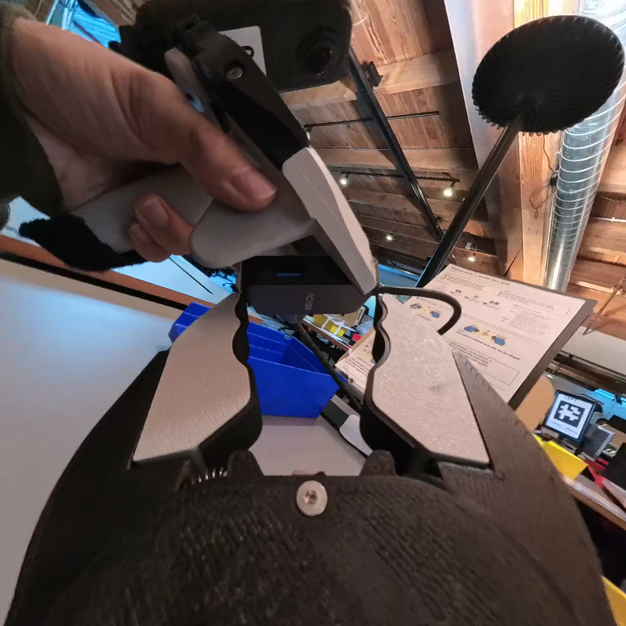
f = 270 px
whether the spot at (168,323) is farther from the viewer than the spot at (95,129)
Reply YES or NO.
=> YES
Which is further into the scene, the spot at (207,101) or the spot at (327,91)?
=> the spot at (327,91)
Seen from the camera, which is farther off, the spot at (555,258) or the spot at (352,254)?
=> the spot at (555,258)
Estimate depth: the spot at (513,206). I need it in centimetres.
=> 305.1cm
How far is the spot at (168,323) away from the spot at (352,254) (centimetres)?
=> 65.2cm
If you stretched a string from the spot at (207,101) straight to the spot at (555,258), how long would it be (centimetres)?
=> 443.2cm
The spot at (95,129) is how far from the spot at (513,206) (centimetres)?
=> 393.4cm
